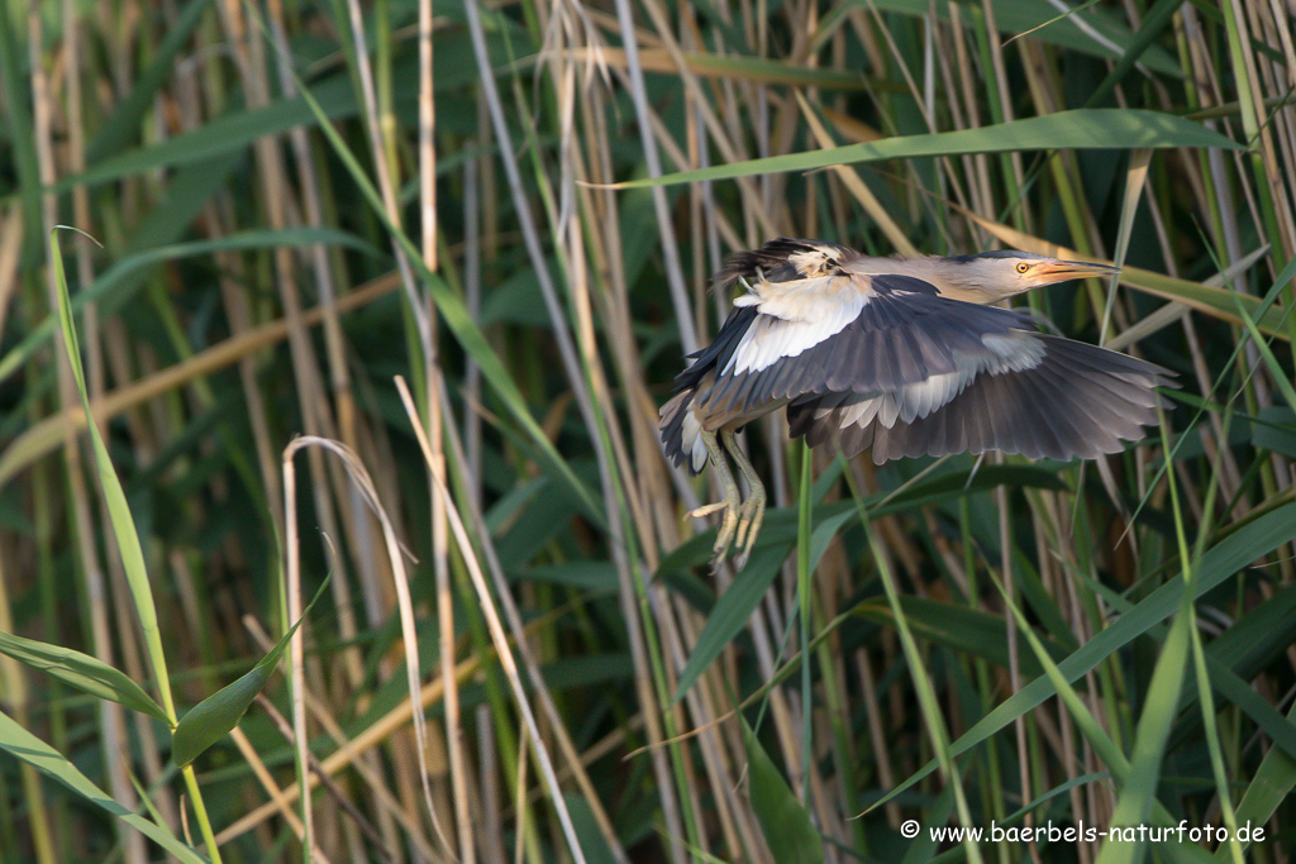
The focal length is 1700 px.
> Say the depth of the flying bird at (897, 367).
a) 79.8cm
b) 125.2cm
a
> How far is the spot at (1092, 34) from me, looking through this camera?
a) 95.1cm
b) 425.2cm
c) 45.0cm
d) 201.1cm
a
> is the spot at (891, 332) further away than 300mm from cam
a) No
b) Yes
b
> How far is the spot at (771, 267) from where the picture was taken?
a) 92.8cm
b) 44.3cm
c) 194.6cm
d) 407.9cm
a
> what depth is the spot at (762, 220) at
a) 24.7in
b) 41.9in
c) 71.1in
b
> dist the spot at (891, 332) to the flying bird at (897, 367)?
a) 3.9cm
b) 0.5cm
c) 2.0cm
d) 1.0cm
a
